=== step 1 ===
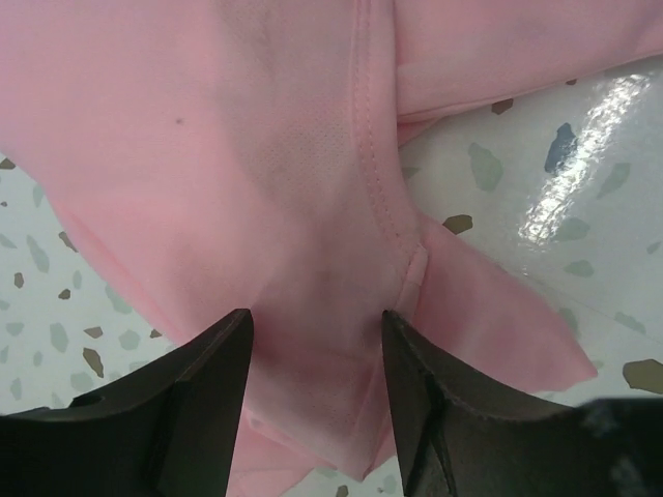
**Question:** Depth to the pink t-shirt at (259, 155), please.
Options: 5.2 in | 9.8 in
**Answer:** 5.2 in

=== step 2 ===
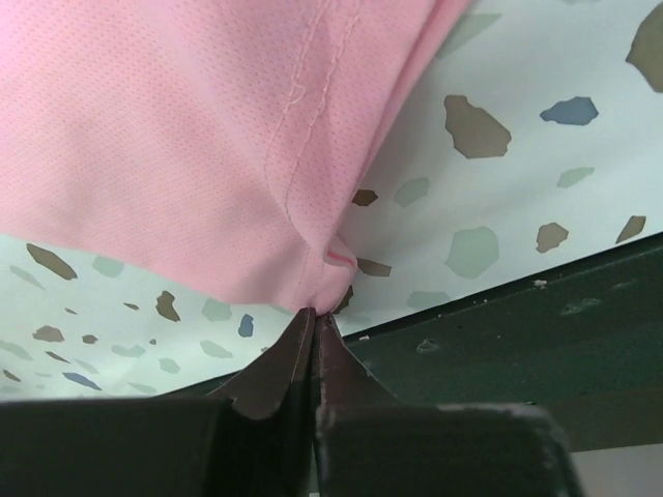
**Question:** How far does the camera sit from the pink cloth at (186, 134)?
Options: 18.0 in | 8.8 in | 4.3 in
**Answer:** 4.3 in

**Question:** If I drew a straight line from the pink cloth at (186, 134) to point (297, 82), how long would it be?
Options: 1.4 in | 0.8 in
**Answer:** 1.4 in

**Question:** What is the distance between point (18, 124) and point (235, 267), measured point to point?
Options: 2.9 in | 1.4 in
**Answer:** 2.9 in

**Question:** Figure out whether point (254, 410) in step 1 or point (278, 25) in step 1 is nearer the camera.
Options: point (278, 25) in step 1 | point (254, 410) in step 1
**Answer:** point (278, 25) in step 1

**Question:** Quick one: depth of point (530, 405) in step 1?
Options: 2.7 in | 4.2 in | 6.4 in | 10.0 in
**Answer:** 2.7 in

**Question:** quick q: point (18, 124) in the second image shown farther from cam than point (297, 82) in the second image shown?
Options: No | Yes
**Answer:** Yes

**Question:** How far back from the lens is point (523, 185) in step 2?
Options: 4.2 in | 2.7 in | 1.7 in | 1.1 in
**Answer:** 4.2 in

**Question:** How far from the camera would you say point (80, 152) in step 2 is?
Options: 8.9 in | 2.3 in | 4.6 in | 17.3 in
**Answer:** 4.6 in

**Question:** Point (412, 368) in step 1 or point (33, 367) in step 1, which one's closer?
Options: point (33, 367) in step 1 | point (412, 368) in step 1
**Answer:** point (412, 368) in step 1

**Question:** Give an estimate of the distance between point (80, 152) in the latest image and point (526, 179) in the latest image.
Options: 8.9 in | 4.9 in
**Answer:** 4.9 in

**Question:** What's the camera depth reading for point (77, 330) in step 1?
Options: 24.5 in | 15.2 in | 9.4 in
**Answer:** 9.4 in

